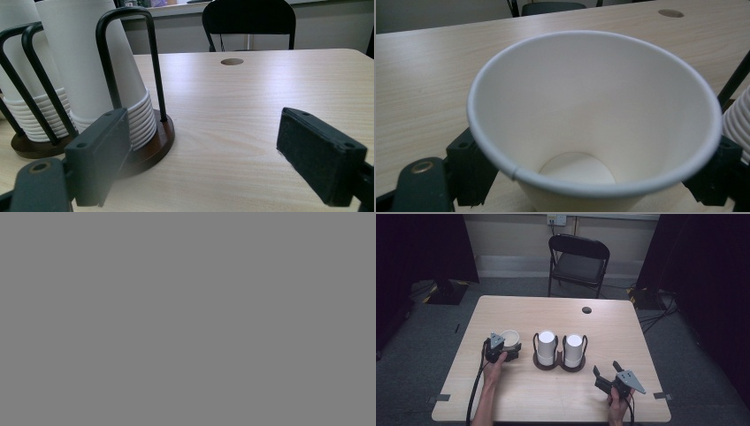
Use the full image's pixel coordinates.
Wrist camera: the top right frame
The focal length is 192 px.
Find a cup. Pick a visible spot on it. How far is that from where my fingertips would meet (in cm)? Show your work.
Where the fingertips would meet: pixel (579, 118), depth ≈ 11.4 cm
Cup: pixel (597, 115), depth ≈ 10.5 cm
Forward = object depth - fingertip depth = 10.5 - 11.4 = -0.9 cm
Right of the fingertips ≈ 0.9 cm
Down from the fingertips ≈ -0.2 cm
Straight-line distance = sqrt(forward^2 + right^2 + down^2) = sqrt((-0.9)^2 + 0.9^2 + (-0.2)^2) = 1.3 cm
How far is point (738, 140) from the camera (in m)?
0.126
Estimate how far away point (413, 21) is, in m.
1.168
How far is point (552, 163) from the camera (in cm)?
12.6
